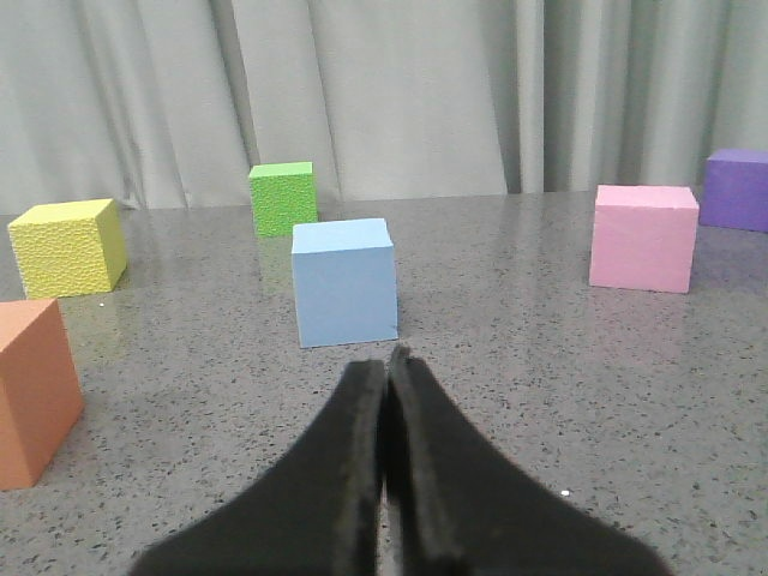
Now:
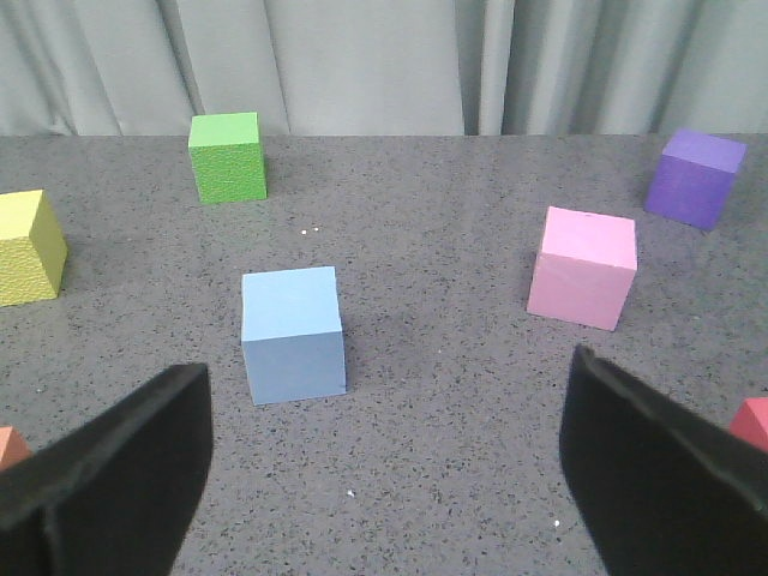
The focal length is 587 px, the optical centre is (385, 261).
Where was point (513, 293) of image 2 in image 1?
[571, 275]
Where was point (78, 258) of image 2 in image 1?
[135, 270]
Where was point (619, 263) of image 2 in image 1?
[680, 205]
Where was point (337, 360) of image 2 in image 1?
[389, 288]
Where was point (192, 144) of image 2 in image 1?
[252, 175]
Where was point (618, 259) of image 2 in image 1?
[678, 202]
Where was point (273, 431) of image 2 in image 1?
[320, 364]
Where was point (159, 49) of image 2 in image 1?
[227, 122]
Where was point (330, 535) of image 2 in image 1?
hidden
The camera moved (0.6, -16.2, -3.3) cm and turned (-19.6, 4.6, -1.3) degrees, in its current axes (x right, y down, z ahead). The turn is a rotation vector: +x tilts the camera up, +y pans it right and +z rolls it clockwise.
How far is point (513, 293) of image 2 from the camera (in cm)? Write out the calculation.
In image 1: (571, 275)
Lens distortion: small
Corrected for the turn = (571, 275) rotated by (19.6, -4.6, 1.3) degrees = (530, 74)
Parallax in y = 74 − 293 = -219 px
Pixels from centre = 74 − 261 = -187 px
Depth = (focal length × move down − pixels from centre × move ahead) ÷ parallax = (587 × (-16.2) − (-187) × (-3.3)) ÷ (-219) = (-9509.4 − 617.1) ÷ (-219) = -10126.5 ÷ (-219) = 46.2 cm
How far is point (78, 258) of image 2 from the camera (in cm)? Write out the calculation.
In image 1: (135, 270)
Lens distortion: small
Corrected for the turn = (135, 270) rotated by (19.6, -4.6, 1.3) degrees = (62, 51)
Parallax in y = 51 − 258 = -207 px
Pixels from centre = 51 − 261 = -210 px
Depth = (focal length × move down − pixels from centre × move ahead) ÷ parallax = (587 × (-16.2) − (-210) × (-3.3)) ÷ (-207) = (-9509.4 − 693) ÷ (-207) = -10202.4 ÷ (-207) = 49.3 cm
